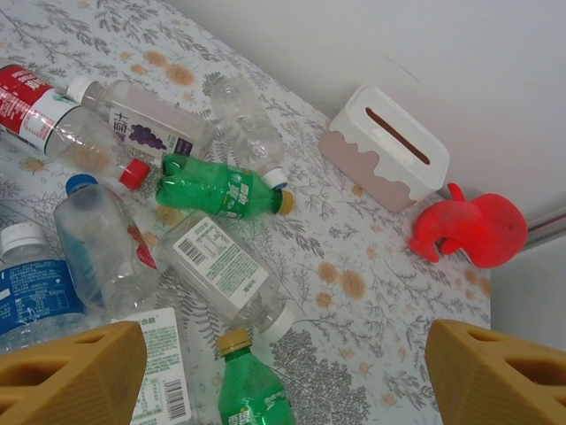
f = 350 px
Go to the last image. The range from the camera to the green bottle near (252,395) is 295 mm.
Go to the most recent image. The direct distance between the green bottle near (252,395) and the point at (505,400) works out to 271 mm.
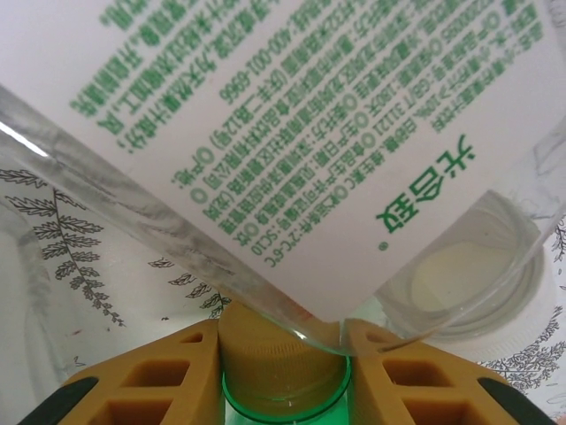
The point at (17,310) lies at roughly 86 mm from the camera.
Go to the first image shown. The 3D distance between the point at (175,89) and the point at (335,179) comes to 273 mm.
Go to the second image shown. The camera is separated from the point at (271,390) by 75 mm.
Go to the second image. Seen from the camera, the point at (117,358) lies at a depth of 71 mm.
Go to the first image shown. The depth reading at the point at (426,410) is 431 mm.
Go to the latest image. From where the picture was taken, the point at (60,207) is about 78 mm away.
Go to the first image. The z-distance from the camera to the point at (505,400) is 63 mm.
